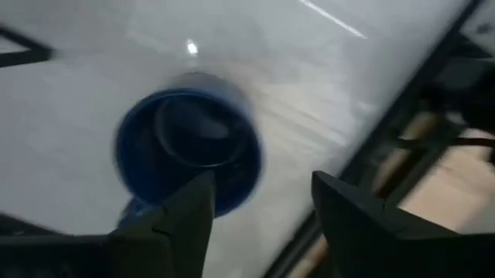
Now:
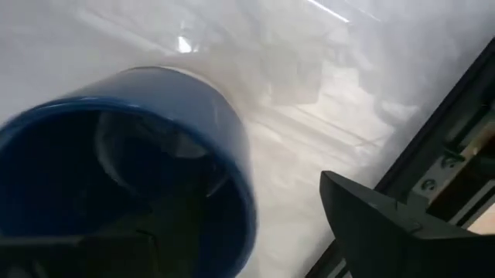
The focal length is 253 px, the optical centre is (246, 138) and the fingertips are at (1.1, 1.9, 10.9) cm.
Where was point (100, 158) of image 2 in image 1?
[159, 137]
